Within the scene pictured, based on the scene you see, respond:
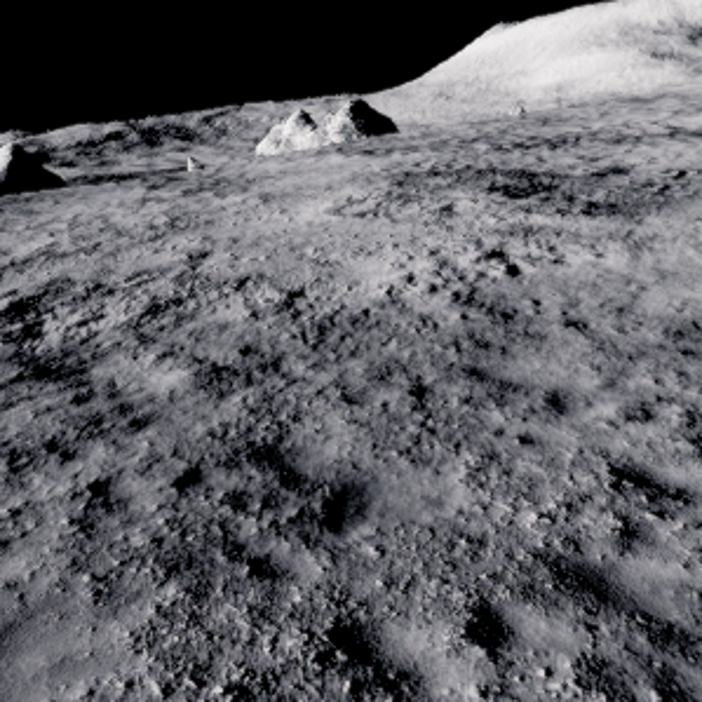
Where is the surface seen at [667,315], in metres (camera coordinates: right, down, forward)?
(5.35, -0.52, 14.13)

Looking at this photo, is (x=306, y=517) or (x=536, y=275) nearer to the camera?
(x=306, y=517)

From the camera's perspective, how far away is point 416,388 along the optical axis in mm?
11489

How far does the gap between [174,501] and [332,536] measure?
192cm

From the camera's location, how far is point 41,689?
16.0ft

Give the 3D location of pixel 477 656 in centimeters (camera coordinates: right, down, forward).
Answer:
(89, 220, 540)

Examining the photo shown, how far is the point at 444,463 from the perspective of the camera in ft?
29.1

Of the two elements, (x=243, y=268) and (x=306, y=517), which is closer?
(x=306, y=517)

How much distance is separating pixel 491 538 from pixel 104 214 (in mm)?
41489

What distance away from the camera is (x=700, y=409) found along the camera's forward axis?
10077mm

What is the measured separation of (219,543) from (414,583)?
1.92 meters

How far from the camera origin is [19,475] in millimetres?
8761

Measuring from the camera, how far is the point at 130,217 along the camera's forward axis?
41.0m

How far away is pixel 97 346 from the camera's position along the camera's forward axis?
15358 millimetres

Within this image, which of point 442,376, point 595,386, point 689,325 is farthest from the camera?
point 689,325

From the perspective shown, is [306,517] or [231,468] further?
[231,468]

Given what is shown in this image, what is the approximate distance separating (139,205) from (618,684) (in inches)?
1828

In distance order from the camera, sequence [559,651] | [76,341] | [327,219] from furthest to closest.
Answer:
[327,219] → [76,341] → [559,651]

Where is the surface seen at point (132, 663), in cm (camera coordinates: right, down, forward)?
(-162, 232, 520)

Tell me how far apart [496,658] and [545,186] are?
3015 centimetres

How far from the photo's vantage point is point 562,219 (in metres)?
25.1

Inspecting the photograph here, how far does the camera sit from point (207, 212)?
38.8m

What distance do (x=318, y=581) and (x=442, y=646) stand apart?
4.31ft
